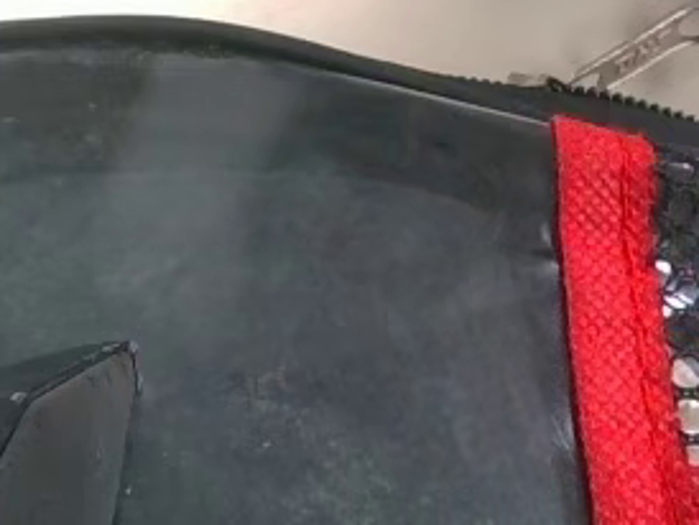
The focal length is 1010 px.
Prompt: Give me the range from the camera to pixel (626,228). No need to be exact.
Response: About 119 mm.

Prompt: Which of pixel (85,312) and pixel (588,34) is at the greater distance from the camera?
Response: Pixel (588,34).

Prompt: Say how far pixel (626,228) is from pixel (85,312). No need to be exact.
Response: About 64 mm.

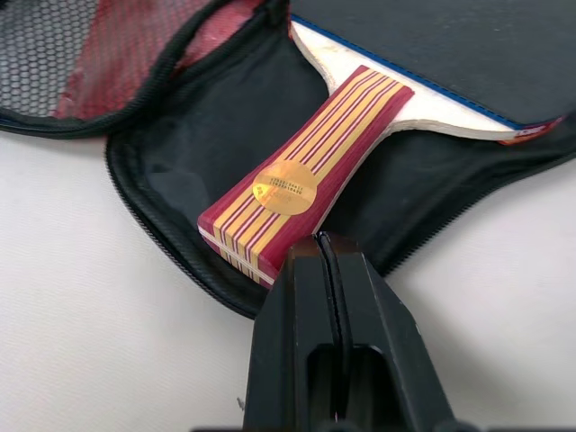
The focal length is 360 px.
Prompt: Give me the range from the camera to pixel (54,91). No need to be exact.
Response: About 158 mm.

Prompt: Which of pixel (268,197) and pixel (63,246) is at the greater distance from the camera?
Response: Pixel (63,246).

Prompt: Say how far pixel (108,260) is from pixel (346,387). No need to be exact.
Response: About 104 mm.

